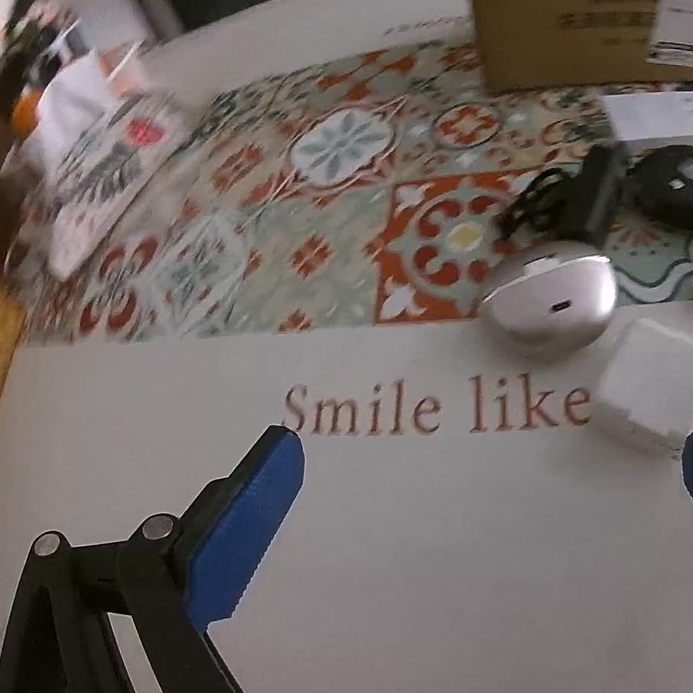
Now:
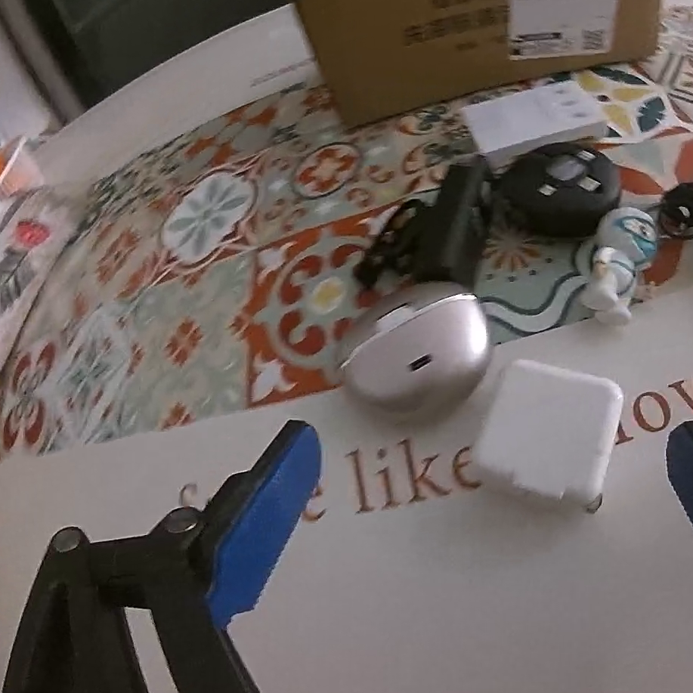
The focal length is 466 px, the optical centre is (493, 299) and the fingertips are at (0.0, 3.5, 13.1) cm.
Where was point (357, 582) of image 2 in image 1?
[461, 493]
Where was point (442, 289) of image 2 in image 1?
[582, 249]
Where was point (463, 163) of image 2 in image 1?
[605, 146]
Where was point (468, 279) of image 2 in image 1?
[599, 246]
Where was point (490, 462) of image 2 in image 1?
[610, 398]
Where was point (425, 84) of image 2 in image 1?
[567, 67]
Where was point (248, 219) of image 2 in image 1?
[385, 156]
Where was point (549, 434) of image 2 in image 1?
[663, 383]
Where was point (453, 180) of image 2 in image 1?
[595, 158]
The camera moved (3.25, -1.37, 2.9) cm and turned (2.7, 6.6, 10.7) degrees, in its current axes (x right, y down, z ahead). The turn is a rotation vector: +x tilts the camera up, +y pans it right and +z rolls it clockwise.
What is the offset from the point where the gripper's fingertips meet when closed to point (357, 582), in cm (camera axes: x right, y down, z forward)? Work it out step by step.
Match in image 1: (461, 493)
Lens distortion: too large to triangulate
Depth ~ 14.6 cm
Right of the camera ~ -5.1 cm
Down from the camera ~ 10.6 cm
Offset = (right, down, depth) - fingertips = (-5.1, 10.6, 14.6) - (0.0, 3.5, 13.1) = (-5.1, 7.1, 1.5) cm
Between the fingers? no
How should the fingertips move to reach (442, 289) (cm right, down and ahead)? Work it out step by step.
Match in image 1: (582, 249)
Lens distortion: small
With the camera's turn undone = (582, 249) rotated by (-2.7, -6.6, -10.7) degrees = (519, 261)
Shift in x = 519 - 442 = 77 px
Pixels from centre = 519 - 493 = 26 px
Depth = (focal length * move right - pixels from centre * move ahead) / shift = (466 * 3.25 - 26 * 2.9) / 77 = (1514.5 - 75.4) / 77 = 1439.1 / 77 = 18.7 cm
Right of the camera = (x - centre x) * depth / focal length = (442 - 493) * 18.7 / 466 = -2.0 cm
Down from the camera = (y - centre y) * depth / focal length = (289 - 299) * 18.7 / 466 = -0.4 cm
Offset = (right, down, depth) - fingertips = (-2.0, -0.4, 18.7) - (0.0, 3.5, 13.1) = (-2.0, -3.9, 5.6) cm
Between the fingers? no
